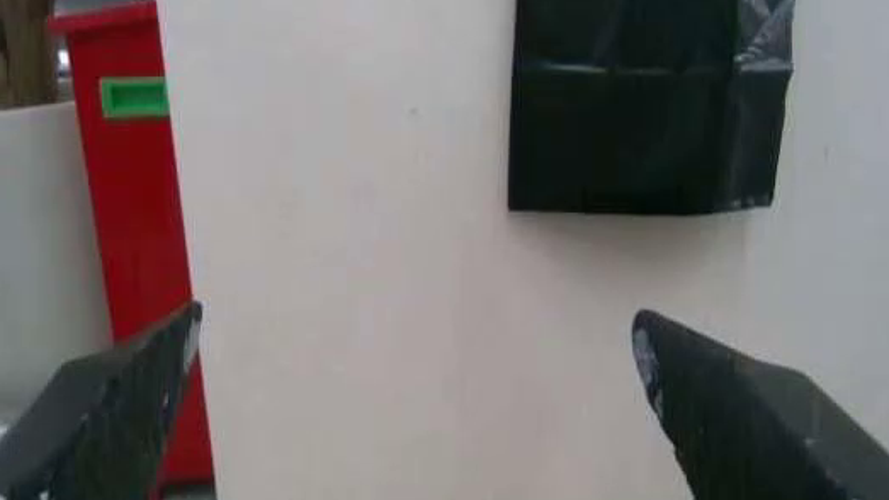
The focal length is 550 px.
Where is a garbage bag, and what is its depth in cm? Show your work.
Pixel: (655, 58)
Edges: (515, 57), (790, 66)
Size in pixels = √((790 - 515)² + (66 - 57)²) = 275 px
Physical size ≈ 30.2 cm
Distance from the camera = focal length · physical size / size in pixels = 550 · 30.2 / 275 = 60.4 cm
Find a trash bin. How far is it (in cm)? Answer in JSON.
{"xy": [114, 50], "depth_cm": 73.6}
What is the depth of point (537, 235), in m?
0.68
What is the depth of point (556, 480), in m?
0.80
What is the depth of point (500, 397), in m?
0.75
